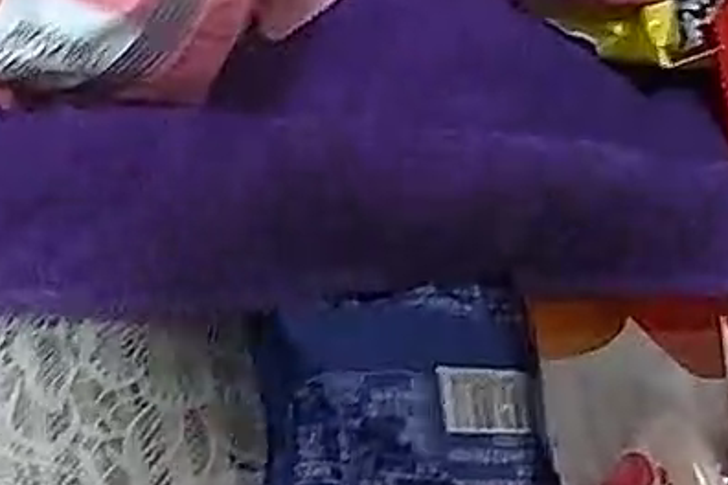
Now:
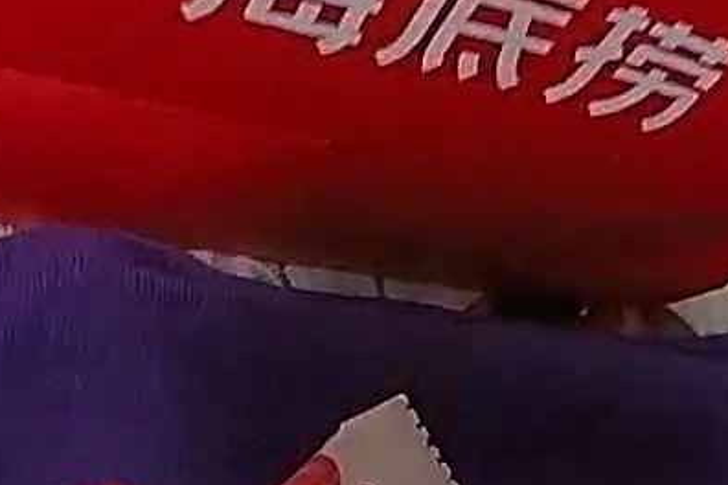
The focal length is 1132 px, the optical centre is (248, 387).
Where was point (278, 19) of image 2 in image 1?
out of view
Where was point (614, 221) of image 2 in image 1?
out of view
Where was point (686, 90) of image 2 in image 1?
out of view
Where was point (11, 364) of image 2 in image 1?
out of view
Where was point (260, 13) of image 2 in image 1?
out of view
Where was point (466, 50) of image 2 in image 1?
out of view
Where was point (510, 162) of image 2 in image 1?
out of view
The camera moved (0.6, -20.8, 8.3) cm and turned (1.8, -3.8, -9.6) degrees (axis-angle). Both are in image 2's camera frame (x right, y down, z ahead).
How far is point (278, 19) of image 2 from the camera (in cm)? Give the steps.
Same point in image 1: out of view, so can't triangulate
Depth ~ 17.5 cm
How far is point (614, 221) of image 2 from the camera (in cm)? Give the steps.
Same point in image 1: out of view, so can't triangulate
Depth ~ 23.1 cm
